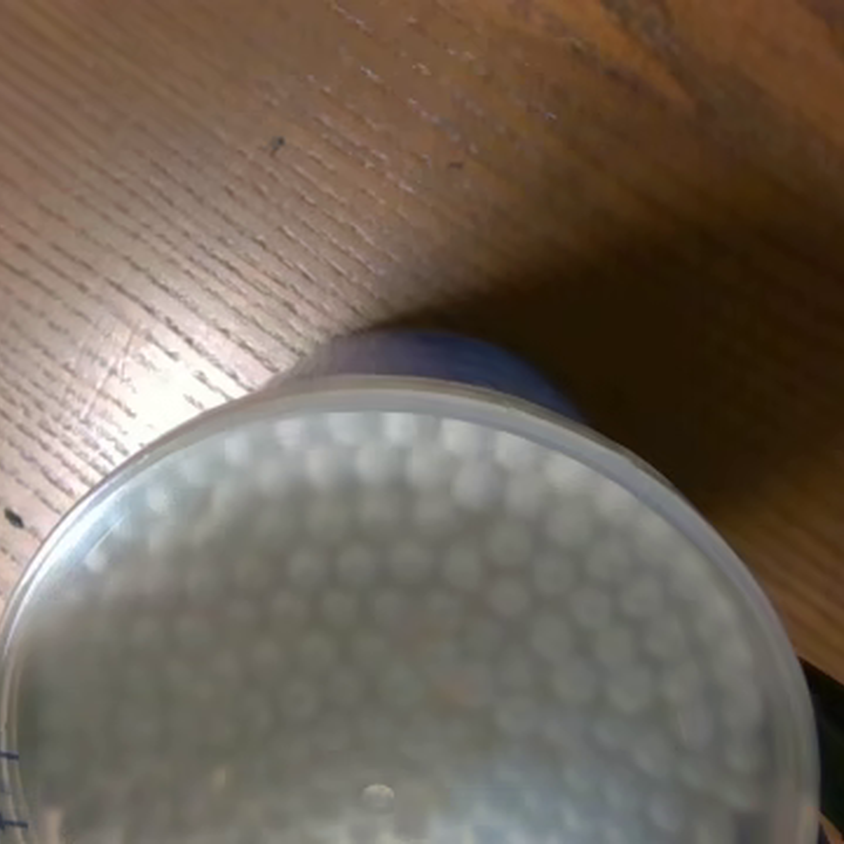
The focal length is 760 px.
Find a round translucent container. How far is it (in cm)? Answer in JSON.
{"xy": [388, 624], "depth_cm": 7.3}
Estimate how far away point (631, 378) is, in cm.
14.2
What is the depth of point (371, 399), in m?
0.070
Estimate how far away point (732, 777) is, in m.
0.071
